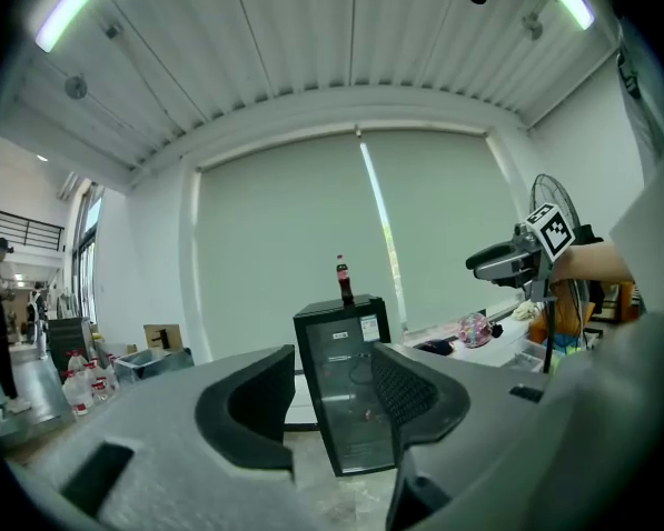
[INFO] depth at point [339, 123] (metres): 1.31
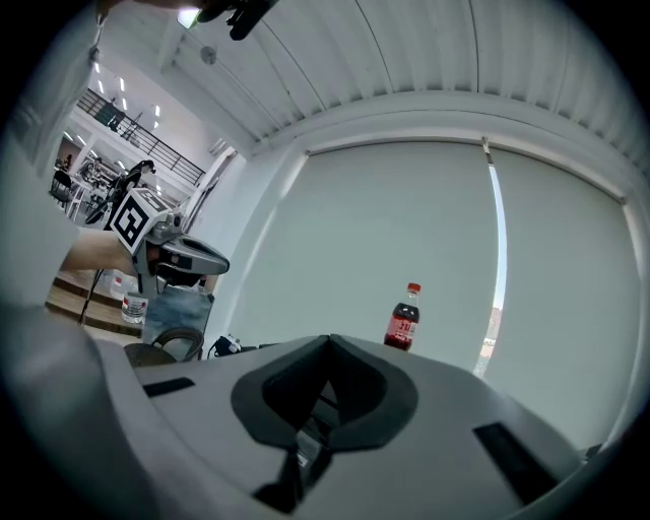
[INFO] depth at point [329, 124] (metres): 1.23
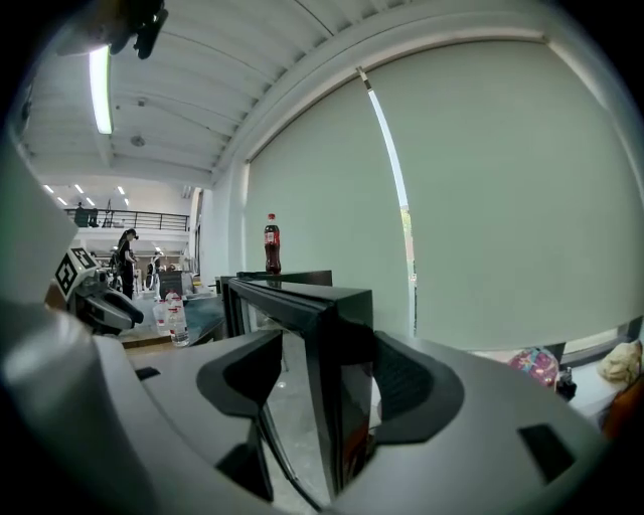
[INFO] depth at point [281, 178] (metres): 1.29
